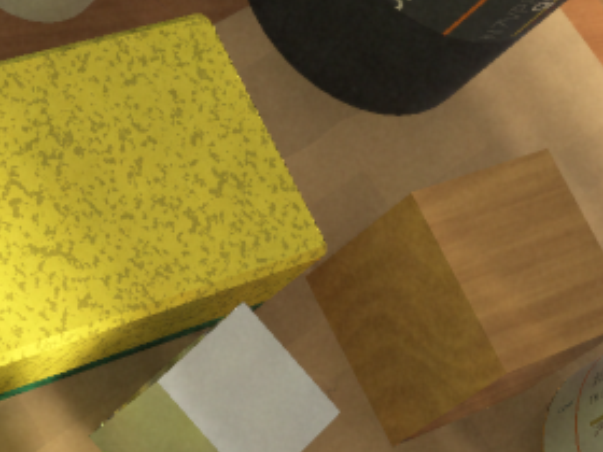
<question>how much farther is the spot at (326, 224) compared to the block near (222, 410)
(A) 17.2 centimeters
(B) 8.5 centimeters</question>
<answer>B</answer>
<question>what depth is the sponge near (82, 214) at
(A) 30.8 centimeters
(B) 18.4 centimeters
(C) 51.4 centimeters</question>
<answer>C</answer>
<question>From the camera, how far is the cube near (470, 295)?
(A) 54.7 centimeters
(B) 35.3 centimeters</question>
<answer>A</answer>
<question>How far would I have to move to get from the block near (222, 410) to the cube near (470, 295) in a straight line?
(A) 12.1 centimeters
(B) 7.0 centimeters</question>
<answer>B</answer>
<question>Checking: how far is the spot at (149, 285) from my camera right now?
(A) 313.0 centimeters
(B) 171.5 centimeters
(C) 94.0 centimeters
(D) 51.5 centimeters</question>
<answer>D</answer>
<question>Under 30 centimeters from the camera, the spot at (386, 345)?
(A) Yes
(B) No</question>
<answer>B</answer>
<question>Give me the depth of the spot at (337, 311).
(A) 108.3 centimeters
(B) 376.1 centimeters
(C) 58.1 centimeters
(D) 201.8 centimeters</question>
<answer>C</answer>
